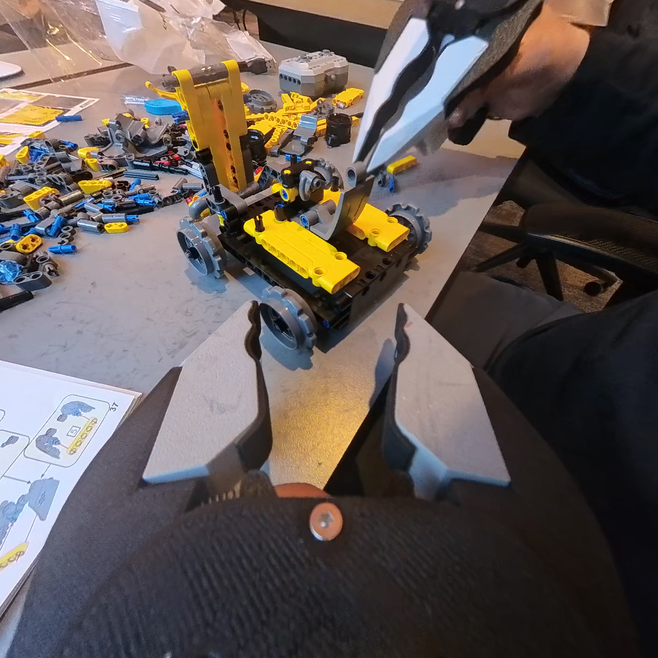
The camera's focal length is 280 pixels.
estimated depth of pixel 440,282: 20 cm
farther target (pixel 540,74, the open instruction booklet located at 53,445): Pixel 540,74
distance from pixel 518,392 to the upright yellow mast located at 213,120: 27 cm
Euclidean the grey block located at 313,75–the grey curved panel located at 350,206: 35 cm
